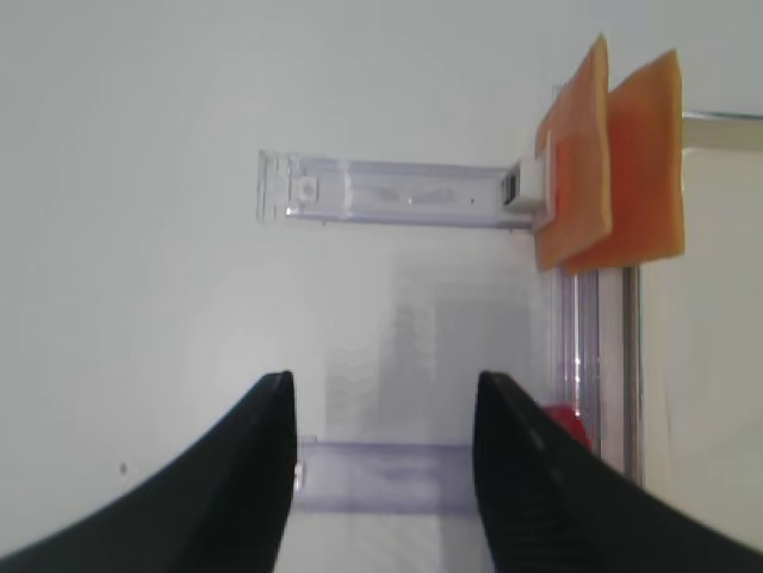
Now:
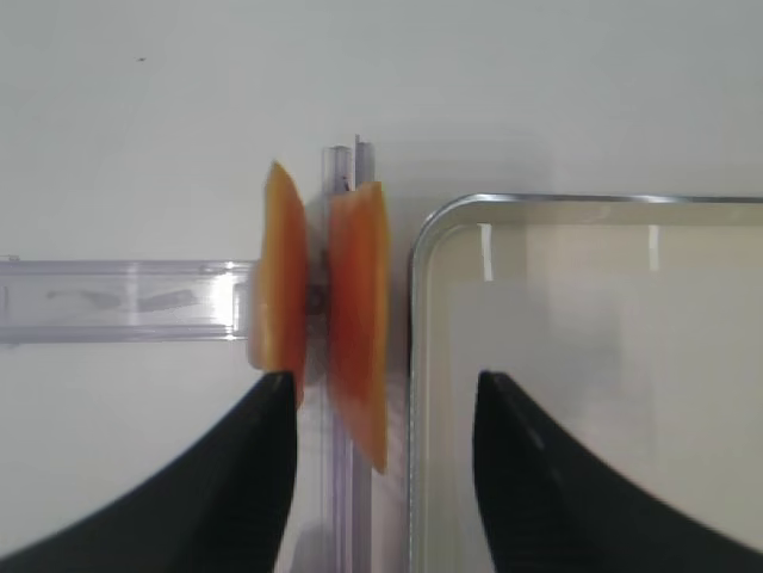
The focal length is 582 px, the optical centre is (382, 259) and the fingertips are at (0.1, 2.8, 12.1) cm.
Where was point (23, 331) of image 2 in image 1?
[330, 211]
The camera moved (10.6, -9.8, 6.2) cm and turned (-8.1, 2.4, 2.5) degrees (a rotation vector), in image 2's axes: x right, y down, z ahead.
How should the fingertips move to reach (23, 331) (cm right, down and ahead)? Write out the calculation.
Same point in image 1: (330, 211)
Lens distortion: small
With the camera's turn undone = (330, 211) rotated by (8.1, -2.4, -2.5) degrees = (300, 129)
Shift in x = 300 − 23 = 277 px
Pixels from centre = 300 − 382 = -82 px
Depth = (focal length × move right − pixels from centre × move ahead) / shift = (582 × 10.6 − (-82) × 6.2) / 277 = (6169.2 − (-508.4)) / 277 = 6677.6 / 277 = 24.1 cm
Right of the camera ≈ -14.7 cm
Down from the camera ≈ 2.9 cm
From the fingertips = (right, down, depth) − fingertips = (-14.7, 2.9, 24.1) − (0.1, 2.8, 12.1) = (-14.8, 0.1, 12.0) cm
Is that point where the fingertips would close? no
